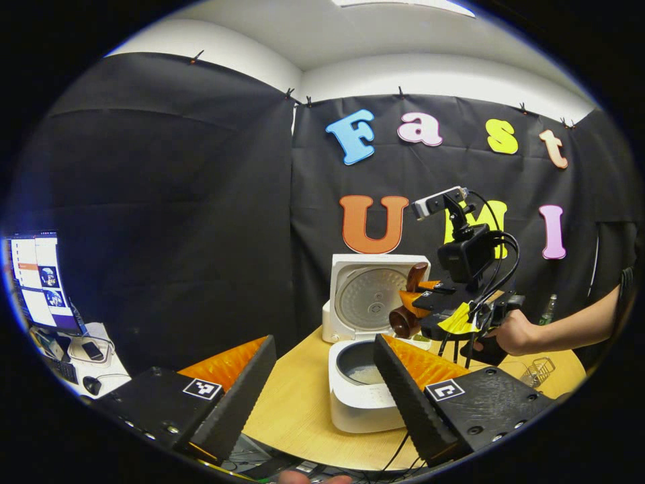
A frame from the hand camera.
Which of the two, the spot at 213,255 or the spot at 426,225, is further from the camera?
Answer: the spot at 426,225
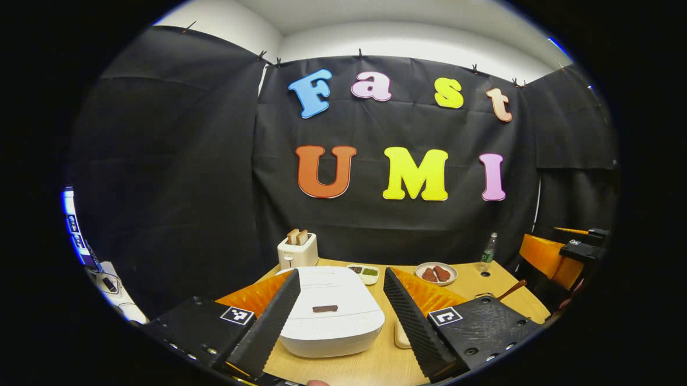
Which of the two, the spot at 258,213 or the spot at 452,300, is further from the camera?
Answer: the spot at 258,213
